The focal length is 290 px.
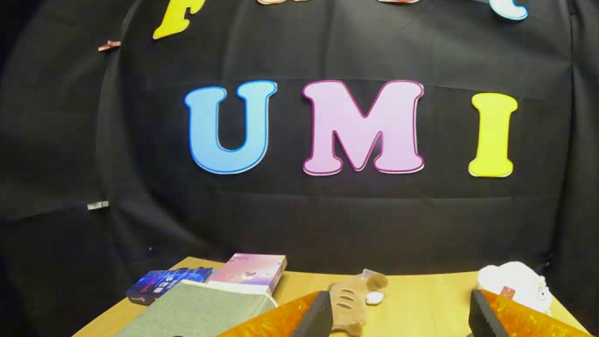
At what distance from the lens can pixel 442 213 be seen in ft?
2.595

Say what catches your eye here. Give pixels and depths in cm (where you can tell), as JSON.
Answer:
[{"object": "flat grey-green storage box", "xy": [193, 315]}, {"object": "tan plush toy", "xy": [353, 302], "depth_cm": 55.6}, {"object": "dark blue box", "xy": [163, 282]}, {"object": "wooden table", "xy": [422, 311], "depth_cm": 54.0}, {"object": "pink box", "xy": [249, 269], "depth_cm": 68.9}]

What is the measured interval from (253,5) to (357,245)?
991mm

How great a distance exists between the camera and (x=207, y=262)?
38.83 inches

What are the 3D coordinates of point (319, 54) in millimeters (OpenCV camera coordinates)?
(37, -396, 827)

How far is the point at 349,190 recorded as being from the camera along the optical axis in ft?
2.764

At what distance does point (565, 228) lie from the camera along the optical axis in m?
0.683

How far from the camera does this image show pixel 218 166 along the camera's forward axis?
0.936 m

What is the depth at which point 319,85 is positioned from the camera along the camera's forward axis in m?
0.832

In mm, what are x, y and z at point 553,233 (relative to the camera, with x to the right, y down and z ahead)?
(913, 285, 729)

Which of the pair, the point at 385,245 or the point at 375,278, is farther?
the point at 385,245

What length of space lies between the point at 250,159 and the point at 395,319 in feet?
2.153

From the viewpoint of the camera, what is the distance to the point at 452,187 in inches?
30.73

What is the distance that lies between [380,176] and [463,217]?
310 millimetres

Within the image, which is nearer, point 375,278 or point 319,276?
point 375,278

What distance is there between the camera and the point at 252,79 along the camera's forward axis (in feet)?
2.883

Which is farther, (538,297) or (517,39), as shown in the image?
(517,39)

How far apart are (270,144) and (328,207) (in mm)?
280
